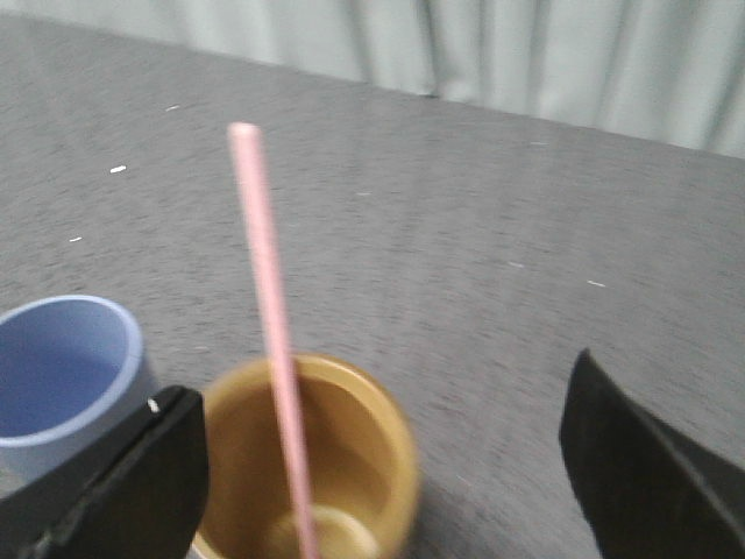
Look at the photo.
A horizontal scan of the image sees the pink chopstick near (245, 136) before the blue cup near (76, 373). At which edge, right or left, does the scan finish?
left
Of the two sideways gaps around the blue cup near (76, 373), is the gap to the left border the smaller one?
yes
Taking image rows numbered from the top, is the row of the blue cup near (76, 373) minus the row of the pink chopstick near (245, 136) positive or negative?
positive
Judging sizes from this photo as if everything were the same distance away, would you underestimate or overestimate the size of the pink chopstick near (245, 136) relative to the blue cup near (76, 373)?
overestimate
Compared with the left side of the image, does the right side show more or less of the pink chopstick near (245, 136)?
less
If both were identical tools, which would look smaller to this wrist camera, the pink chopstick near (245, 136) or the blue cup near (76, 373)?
the blue cup
